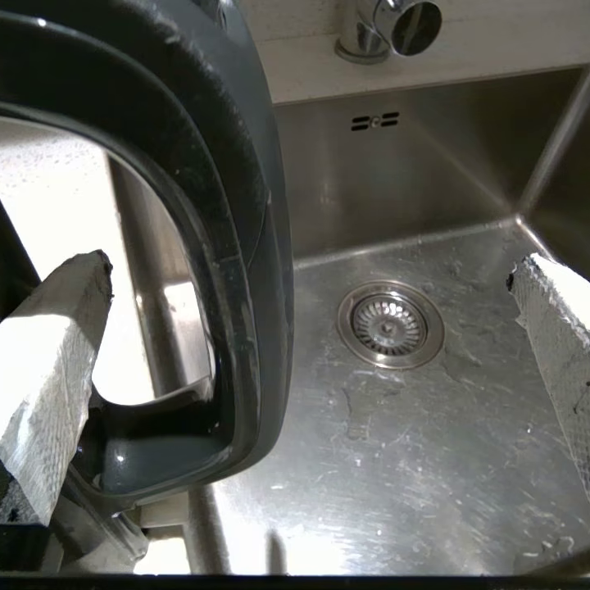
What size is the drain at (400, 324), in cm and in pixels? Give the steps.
True span ≈ 11.7 cm
Edge pixels: (338, 324), (442, 324)
Apparent span = 442 - 338 = 104 px
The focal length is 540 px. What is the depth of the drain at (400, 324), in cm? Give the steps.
Depth = focal length * true span / apparent span = 540 * 11.7 / 104 = 60.8 cm
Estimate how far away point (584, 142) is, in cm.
58.0
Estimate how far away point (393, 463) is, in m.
0.496
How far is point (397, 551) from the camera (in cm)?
45.0
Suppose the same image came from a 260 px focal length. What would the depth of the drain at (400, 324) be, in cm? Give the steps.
Depth = focal length * true span / apparent span = 260 * 11.7 / 104 = 29.2 cm
